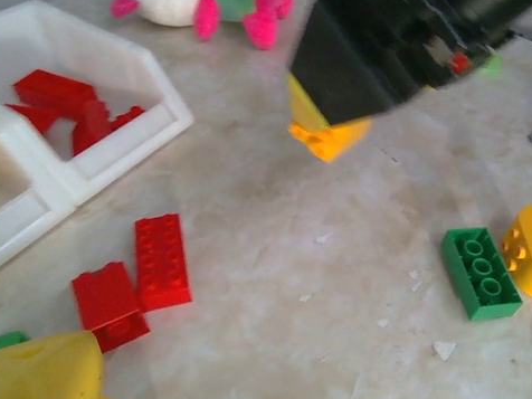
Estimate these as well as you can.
### With equal real widths, which would appear narrower in the image: the small red studded plastic brick seen at <45, 89> or the red lego seen at <108, 307>?
The small red studded plastic brick.

### Would a camera move just long enough to touch the small red studded plastic brick seen at <45, 89> be too short to touch the red lego seen at <108, 307>?
No.

